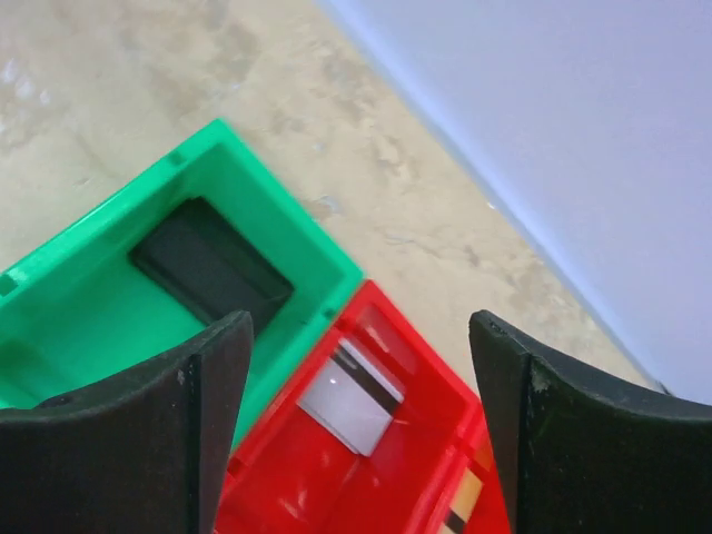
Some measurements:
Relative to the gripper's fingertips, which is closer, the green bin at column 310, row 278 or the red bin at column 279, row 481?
the green bin
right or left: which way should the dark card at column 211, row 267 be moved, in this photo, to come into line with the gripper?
right
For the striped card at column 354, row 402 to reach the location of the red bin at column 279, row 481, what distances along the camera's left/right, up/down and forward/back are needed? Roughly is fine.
left: 2in, then down: 2in, then back: 1in
